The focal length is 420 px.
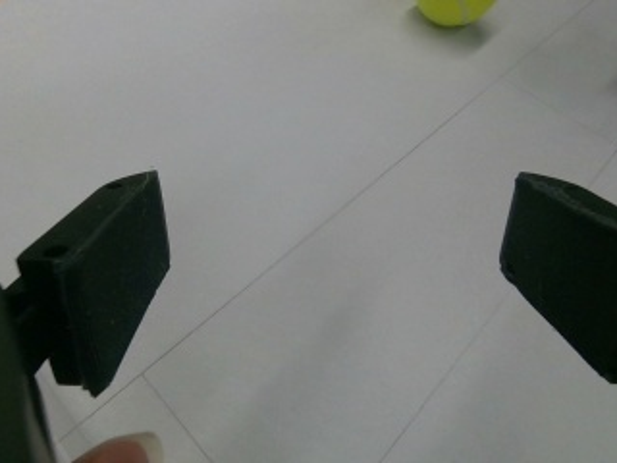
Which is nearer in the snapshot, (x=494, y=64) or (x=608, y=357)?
(x=608, y=357)

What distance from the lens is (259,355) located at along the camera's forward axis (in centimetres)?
18.0

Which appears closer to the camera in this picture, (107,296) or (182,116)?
(107,296)

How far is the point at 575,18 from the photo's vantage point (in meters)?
0.366

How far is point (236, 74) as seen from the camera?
28.3 centimetres

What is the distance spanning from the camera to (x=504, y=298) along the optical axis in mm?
207

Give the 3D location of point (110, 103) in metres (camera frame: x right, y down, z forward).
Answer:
(-0.122, -0.079, 0.258)

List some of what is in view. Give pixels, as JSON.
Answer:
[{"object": "ball", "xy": [454, 10]}]

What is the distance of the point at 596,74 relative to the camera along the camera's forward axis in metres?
0.323

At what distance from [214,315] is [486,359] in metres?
0.124

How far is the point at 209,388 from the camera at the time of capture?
6.72 inches

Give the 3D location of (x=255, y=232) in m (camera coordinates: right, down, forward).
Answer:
(-0.027, 0.000, 0.214)

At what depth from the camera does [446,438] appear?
169mm

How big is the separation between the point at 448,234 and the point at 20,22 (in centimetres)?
32.9

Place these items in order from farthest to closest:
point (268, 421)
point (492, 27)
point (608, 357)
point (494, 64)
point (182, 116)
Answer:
1. point (492, 27)
2. point (494, 64)
3. point (182, 116)
4. point (268, 421)
5. point (608, 357)

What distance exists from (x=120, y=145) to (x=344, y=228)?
0.137 metres

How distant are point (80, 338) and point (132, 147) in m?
0.192

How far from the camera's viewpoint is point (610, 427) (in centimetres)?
17.7
